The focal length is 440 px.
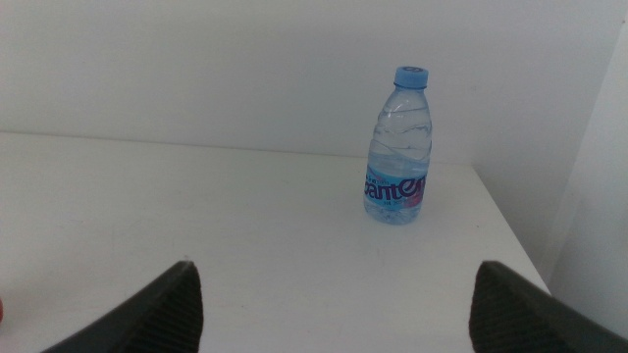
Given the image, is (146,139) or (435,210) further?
(146,139)

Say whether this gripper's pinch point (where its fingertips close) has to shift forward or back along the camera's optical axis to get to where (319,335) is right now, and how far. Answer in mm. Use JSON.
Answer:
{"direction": "forward", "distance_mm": 228}

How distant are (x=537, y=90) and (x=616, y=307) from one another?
0.284m

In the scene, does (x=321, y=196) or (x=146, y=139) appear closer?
(x=321, y=196)

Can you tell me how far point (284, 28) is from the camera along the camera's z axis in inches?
22.74

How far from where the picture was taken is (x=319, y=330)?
0.351 m

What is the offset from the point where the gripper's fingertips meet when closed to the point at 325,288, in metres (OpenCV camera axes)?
(0.003, 0.069, 0.276)

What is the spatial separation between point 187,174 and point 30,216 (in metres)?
0.174

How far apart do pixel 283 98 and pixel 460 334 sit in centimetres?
38.9

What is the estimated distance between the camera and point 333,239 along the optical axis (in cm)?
46.2

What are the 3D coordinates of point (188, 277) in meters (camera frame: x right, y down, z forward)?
(-0.030, 0.024, 0.106)

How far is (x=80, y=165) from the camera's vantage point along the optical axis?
21.65 inches

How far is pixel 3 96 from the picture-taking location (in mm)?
643

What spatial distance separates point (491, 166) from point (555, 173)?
3.67 inches

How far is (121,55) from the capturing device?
60.6cm

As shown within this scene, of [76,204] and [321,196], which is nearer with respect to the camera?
[76,204]

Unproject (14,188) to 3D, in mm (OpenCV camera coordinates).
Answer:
(-326, 14, 485)

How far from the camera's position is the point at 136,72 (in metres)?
0.616

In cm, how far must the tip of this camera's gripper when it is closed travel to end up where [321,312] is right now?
26.3

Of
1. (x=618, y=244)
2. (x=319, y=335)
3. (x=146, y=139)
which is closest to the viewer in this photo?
(x=319, y=335)

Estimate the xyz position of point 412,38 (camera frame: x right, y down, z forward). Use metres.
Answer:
(0.127, -0.177, 0.575)

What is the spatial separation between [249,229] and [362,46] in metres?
0.287

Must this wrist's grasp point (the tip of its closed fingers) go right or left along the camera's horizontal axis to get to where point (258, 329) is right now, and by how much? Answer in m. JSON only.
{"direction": "left", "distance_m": 0.050}

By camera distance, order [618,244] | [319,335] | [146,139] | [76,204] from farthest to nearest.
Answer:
1. [146,139]
2. [618,244]
3. [76,204]
4. [319,335]

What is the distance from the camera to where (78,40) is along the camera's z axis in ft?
1.964

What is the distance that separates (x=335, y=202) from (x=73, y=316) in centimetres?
29.2

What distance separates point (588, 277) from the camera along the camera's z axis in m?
0.582
